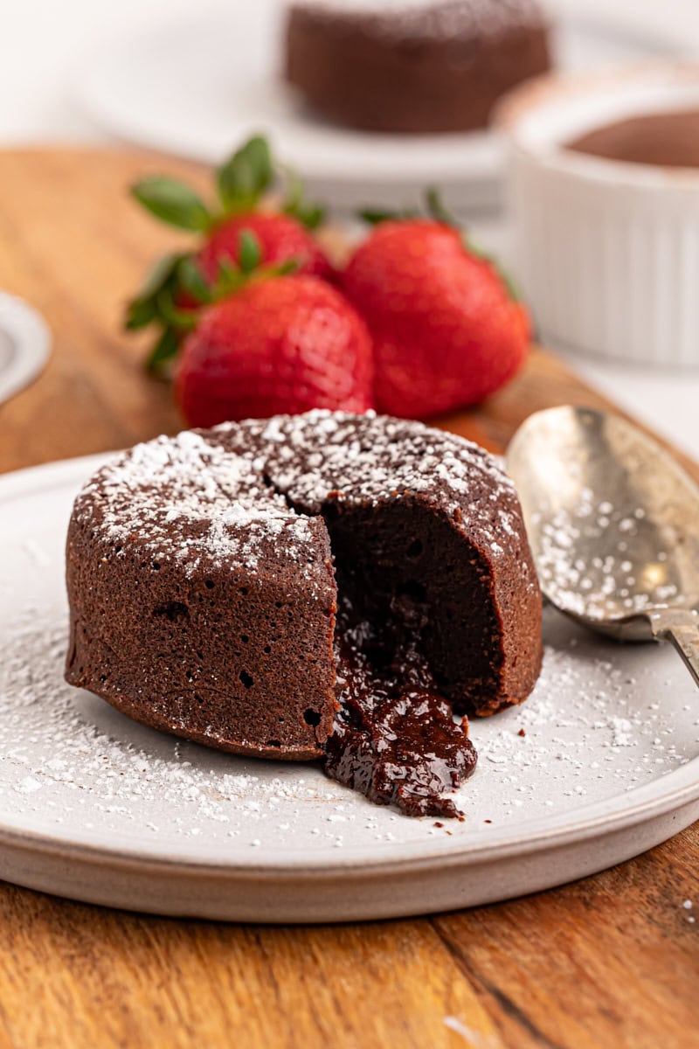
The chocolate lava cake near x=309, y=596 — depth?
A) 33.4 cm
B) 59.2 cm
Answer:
A
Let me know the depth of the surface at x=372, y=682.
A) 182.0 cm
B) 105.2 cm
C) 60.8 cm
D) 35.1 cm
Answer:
D
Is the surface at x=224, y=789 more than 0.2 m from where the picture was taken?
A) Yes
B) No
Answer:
A
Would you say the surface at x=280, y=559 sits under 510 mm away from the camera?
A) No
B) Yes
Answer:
B
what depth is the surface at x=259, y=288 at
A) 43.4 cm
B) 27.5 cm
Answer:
A
